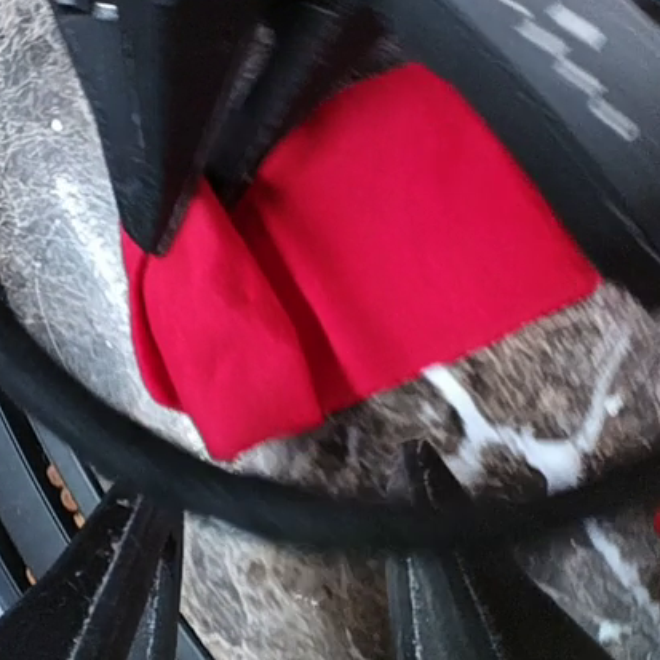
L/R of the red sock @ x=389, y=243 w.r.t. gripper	Right.
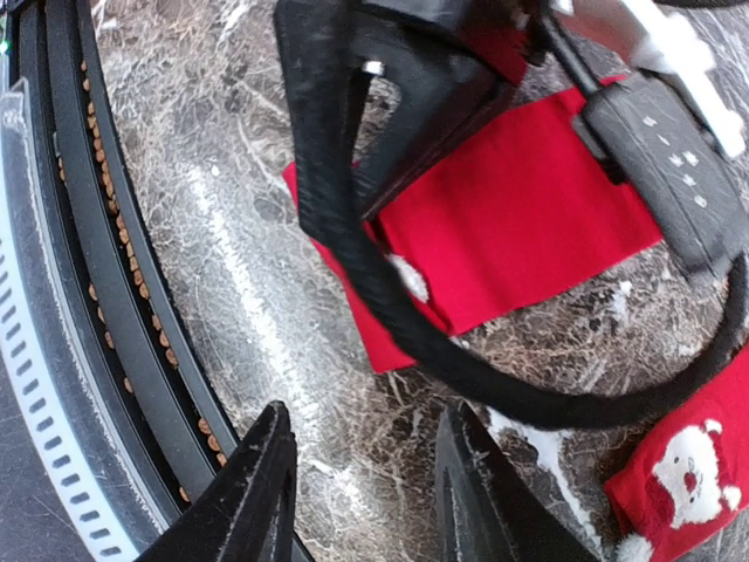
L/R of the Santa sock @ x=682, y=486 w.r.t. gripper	Right.
